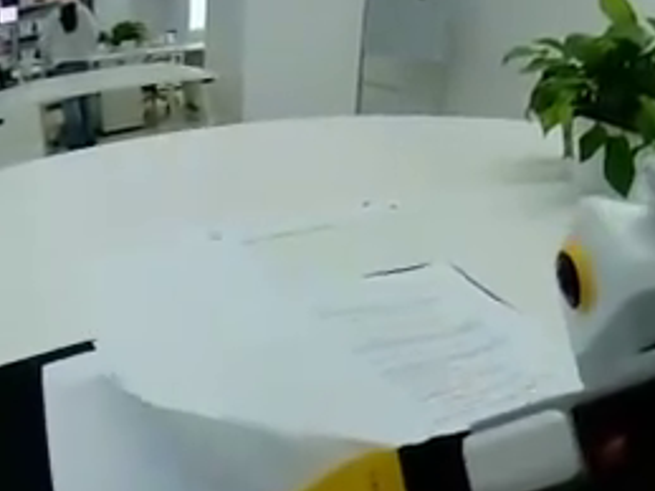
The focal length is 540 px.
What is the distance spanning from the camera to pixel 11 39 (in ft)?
12.838

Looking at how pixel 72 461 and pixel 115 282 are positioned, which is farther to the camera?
pixel 115 282

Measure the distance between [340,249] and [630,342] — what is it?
1.348 feet

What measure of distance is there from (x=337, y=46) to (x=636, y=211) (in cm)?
310.2

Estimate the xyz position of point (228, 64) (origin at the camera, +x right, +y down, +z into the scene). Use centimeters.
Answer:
(-55.4, -105.6, 290.7)

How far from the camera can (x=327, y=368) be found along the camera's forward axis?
35.2cm

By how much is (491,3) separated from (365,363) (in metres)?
3.053

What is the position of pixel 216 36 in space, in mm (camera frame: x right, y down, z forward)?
(-650, -1272, 2972)

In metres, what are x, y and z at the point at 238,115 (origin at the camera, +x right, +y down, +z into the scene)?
(-0.492, -0.751, 2.937)

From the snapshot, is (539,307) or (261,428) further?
(539,307)

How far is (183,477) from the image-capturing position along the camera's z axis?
10.39 inches

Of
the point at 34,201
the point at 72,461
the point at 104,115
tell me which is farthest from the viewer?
the point at 104,115

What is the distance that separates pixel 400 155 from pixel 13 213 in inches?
25.15

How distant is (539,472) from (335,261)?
0.403 meters

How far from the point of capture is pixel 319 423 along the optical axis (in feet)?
0.985

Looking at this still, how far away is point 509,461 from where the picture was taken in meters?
0.128

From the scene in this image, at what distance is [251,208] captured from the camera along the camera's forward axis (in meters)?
0.657

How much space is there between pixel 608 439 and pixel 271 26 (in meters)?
2.956

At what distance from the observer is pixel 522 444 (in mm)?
129

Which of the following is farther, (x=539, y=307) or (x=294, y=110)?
(x=294, y=110)

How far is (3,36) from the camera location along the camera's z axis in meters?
3.895

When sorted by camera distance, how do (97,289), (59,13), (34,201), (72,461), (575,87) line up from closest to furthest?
(72,461), (97,289), (34,201), (575,87), (59,13)

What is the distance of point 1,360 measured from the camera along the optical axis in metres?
0.362
